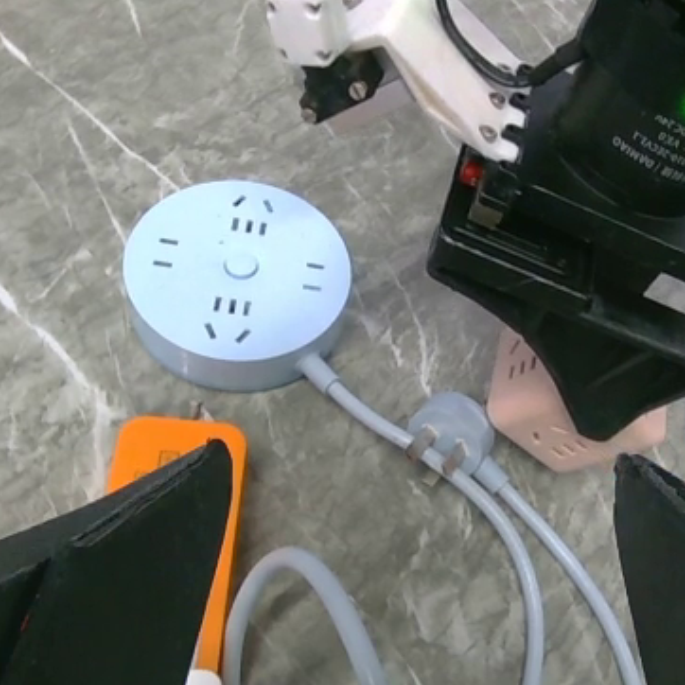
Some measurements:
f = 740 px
- Give your best guess for how wide the round blue power strip is.
- Probably around 3.8 in.
- Length of the straight line joining the round blue power strip at pixel x=235, y=265 and the orange block at pixel x=152, y=441?
- I'd say 3.6 in.
